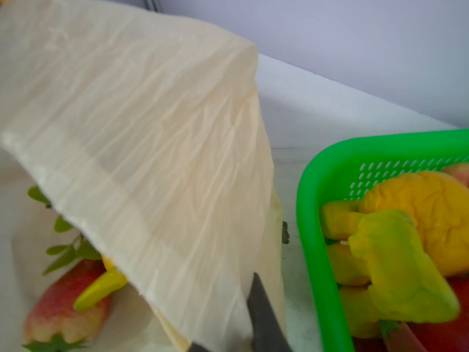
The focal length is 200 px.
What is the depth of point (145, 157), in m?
0.060
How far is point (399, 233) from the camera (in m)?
0.086
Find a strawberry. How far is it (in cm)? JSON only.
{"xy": [58, 328], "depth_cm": 15.4}
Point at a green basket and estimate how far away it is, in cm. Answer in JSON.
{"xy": [356, 163], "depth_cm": 16.8}
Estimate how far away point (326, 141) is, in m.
0.290
